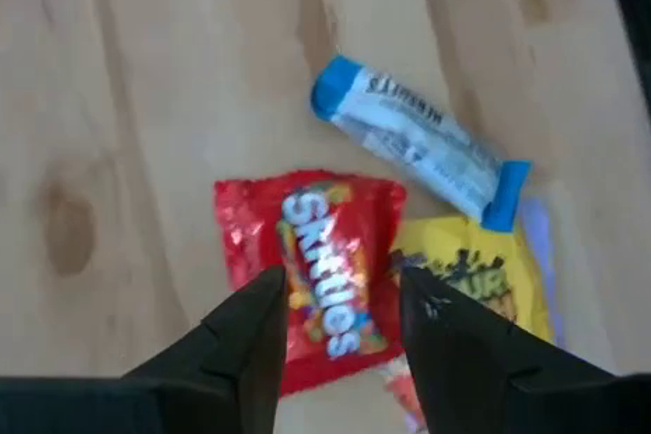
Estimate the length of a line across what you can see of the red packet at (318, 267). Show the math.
Actual span ≈ 7.7 cm
Edge pixels: (306, 171), (333, 379)
Span in pixels = √((333 - 306)² + (379 - 171)²) = 210 px
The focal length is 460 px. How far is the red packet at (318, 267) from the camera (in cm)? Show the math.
Distance from the camera = focal length × actual span / span in pixels = 460 × 7.7 / 210 = 16.9 cm
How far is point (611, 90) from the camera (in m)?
0.203
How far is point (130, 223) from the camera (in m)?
0.163
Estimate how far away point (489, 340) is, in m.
0.068
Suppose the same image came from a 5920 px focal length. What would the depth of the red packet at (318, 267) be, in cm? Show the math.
Distance from the camera = focal length × actual span / span in pixels = 5920 × 7.7 / 210 = 217.1 cm
